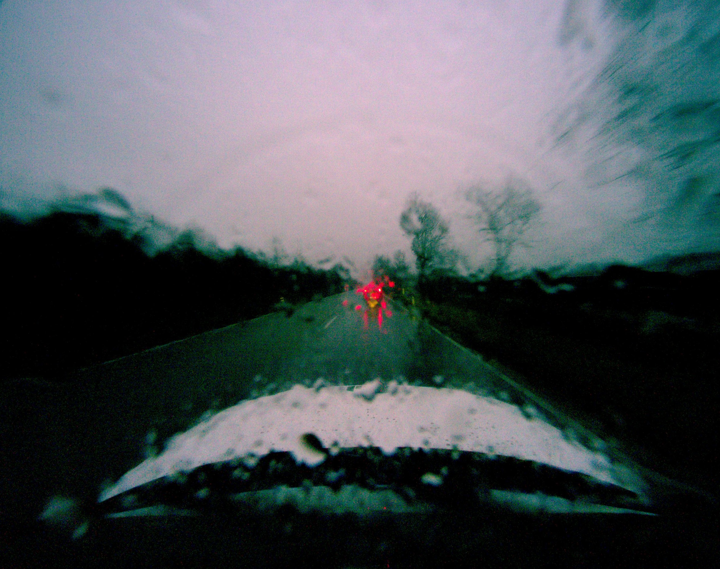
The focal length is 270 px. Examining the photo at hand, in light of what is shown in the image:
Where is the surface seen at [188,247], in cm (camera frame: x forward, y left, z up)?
(2010, 1317, 259)

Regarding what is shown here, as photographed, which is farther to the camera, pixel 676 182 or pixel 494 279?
pixel 494 279

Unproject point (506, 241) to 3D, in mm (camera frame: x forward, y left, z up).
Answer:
(16098, -8433, 2457)

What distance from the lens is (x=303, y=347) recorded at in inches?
266

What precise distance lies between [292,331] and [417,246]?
21.4 m

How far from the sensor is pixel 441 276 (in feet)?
89.1

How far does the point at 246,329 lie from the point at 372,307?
12397mm

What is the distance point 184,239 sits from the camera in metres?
20.9

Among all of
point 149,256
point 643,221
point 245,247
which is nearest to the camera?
point 643,221

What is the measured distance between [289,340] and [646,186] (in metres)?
9.44

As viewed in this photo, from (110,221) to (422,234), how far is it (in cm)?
2263

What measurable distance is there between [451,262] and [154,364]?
70.6 feet

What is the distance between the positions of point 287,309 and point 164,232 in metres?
8.20

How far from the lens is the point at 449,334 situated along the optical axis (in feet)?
27.5

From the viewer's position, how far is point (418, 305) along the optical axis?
1905cm

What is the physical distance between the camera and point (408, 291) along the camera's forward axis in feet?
61.0

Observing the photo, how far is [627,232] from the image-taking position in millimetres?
5972

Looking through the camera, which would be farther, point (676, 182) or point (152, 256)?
point (152, 256)

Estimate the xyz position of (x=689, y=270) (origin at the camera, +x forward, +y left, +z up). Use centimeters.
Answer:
(450, -541, 21)

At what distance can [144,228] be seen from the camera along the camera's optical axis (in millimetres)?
13711

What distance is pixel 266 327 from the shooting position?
984 centimetres

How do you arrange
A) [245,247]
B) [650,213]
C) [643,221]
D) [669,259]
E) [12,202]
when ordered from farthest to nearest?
[245,247], [12,202], [650,213], [643,221], [669,259]
